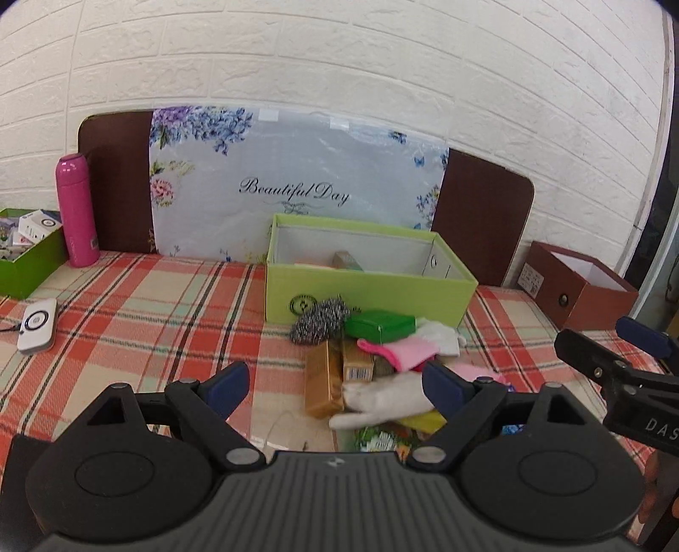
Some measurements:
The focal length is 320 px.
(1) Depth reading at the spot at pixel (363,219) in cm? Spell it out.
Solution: fifty-one centimetres
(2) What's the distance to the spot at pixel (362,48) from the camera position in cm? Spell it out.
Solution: thirty-eight centimetres
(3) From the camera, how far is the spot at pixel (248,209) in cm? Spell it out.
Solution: forty-eight centimetres
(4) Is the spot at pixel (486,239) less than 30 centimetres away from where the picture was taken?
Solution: no
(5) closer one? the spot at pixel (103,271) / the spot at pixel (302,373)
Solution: the spot at pixel (302,373)
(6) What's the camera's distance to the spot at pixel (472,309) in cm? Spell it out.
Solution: fifty-one centimetres
